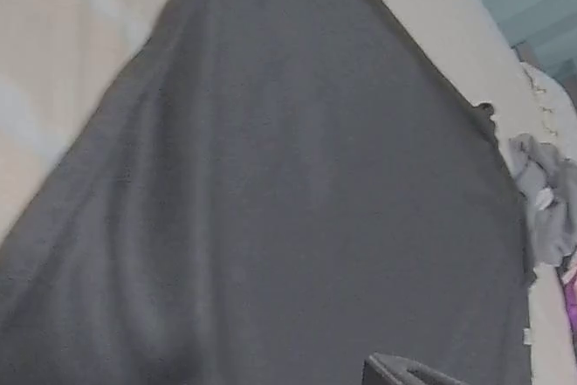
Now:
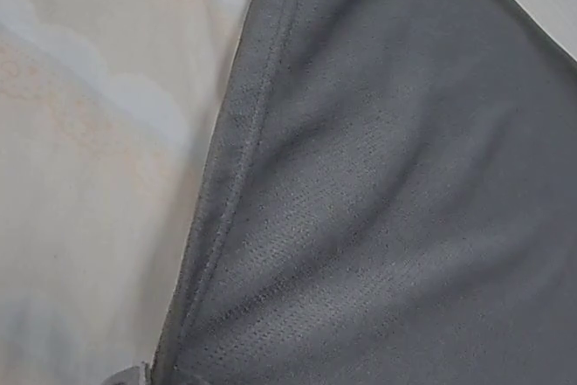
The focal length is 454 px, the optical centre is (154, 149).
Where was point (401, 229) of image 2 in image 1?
[238, 238]
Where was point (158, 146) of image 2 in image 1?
[9, 142]
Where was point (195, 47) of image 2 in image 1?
[62, 51]
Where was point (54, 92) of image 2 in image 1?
out of view
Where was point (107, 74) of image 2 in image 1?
out of view
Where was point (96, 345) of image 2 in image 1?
out of view
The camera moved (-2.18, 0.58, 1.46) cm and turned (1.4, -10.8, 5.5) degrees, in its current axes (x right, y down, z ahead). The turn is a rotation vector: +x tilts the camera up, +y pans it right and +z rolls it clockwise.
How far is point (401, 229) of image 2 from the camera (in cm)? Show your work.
Same point in image 1: (238, 238)
Lens distortion: too large to triangulate
Depth ≈ 15.9 cm
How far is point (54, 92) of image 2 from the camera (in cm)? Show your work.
Same point in image 1: out of view, so can't triangulate
Depth ≈ 13.6 cm
